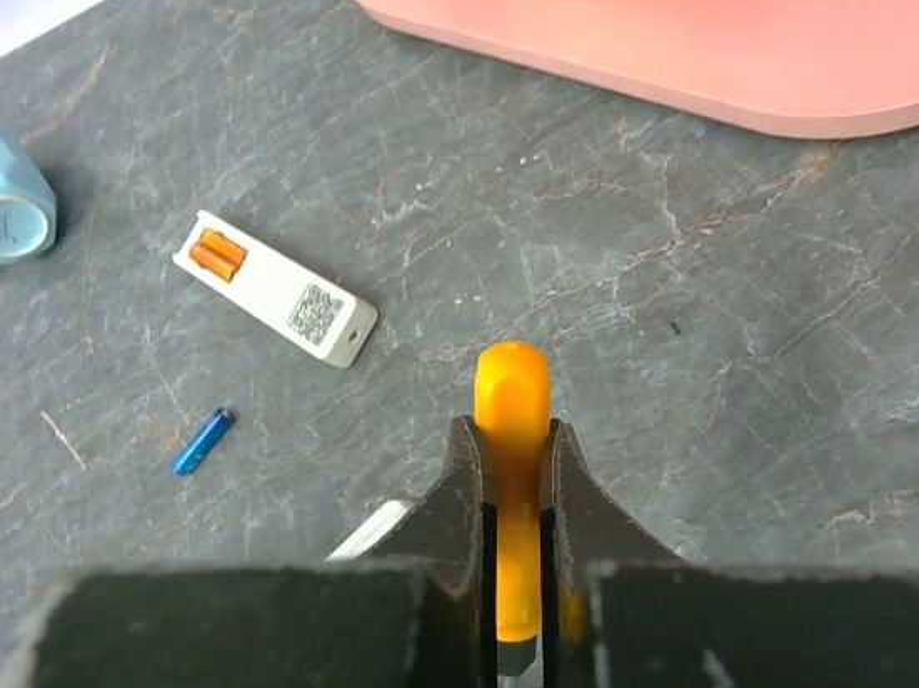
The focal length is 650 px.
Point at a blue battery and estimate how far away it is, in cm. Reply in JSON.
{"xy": [220, 422], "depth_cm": 35.0}
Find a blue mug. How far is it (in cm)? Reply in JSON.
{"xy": [27, 199], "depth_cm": 44.0}
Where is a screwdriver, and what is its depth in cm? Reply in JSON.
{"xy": [512, 407], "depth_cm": 13.1}
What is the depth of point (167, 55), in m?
0.49
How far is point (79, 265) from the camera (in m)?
0.46
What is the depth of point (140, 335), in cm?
40.9
